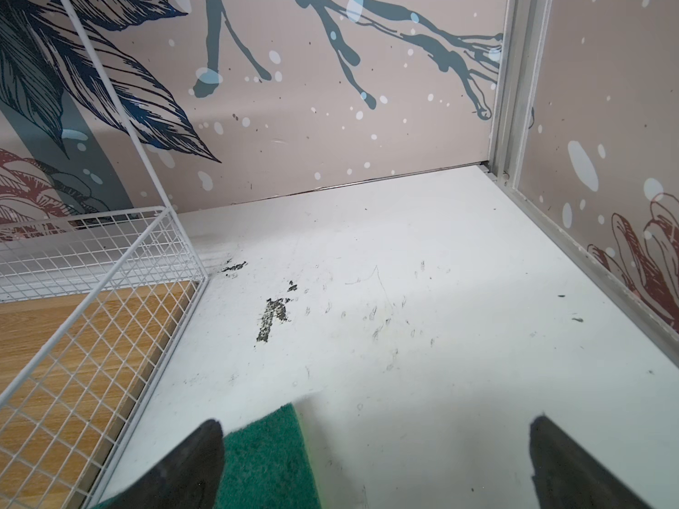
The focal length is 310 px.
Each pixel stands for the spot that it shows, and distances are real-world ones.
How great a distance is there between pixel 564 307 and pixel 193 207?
19.73 inches

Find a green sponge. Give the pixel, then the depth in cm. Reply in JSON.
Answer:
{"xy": [266, 461], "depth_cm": 18.8}

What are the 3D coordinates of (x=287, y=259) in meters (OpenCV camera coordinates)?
(-0.053, 0.006, 0.343)

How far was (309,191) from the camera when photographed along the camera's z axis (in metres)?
0.50

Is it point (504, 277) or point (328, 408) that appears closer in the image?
point (328, 408)

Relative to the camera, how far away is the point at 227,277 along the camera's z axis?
33.6cm

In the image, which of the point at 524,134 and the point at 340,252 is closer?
the point at 340,252

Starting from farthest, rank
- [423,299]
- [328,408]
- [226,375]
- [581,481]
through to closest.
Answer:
[423,299], [226,375], [328,408], [581,481]

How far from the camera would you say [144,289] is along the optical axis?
326 mm

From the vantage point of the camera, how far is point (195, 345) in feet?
0.90

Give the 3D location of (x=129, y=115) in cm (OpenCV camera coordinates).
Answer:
(-27.1, -17.1, 44.3)

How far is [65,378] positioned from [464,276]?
0.33 m

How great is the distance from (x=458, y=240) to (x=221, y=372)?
0.25m

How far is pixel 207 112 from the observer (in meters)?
0.44

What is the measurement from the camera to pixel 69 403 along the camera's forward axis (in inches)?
9.25

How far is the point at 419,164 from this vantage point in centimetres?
48.2

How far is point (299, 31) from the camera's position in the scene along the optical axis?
39.2 centimetres

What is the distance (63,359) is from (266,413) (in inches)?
6.91
